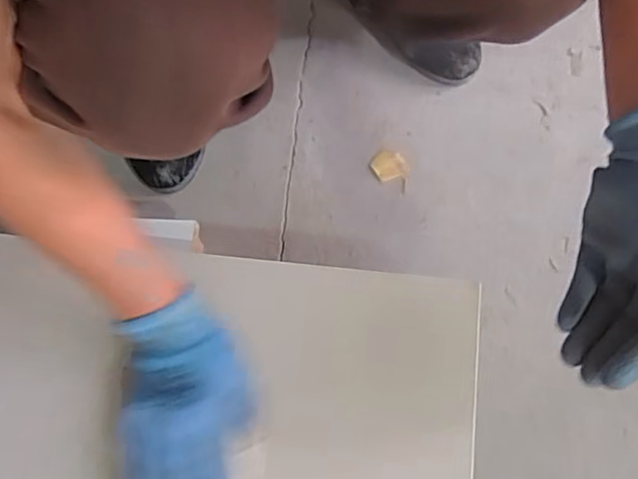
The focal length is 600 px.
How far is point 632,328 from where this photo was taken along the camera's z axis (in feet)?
1.356

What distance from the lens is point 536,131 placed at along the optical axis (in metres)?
0.697

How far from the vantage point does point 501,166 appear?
27.35 inches

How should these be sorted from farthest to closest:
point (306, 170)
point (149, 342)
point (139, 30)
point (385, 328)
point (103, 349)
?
point (306, 170)
point (103, 349)
point (385, 328)
point (149, 342)
point (139, 30)

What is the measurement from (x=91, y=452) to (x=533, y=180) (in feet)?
1.824

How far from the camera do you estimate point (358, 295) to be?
0.528 metres

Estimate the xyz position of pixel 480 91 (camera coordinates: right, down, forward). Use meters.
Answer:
(0.194, -0.177, 0.725)

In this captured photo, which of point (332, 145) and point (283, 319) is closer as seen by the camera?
point (283, 319)

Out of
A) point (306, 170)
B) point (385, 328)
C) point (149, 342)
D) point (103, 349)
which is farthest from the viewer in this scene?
point (306, 170)

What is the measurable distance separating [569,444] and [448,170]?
313mm

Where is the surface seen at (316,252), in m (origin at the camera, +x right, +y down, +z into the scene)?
(-0.002, 0.014, 0.664)

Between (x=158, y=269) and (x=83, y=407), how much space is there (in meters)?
0.249

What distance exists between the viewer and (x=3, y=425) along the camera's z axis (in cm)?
57.0

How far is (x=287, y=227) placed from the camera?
678 millimetres

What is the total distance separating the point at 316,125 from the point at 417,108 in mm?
123

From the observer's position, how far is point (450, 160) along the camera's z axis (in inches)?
27.59

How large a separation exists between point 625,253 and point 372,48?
42.8 centimetres

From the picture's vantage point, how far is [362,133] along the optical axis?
2.334 ft

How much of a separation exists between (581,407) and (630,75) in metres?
0.344

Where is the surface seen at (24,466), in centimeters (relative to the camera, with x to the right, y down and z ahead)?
(-28.2, 21.7, 57.8)

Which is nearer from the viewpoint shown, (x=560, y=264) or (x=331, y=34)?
(x=560, y=264)

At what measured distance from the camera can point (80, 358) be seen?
624 mm

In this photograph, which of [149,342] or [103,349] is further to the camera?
[103,349]
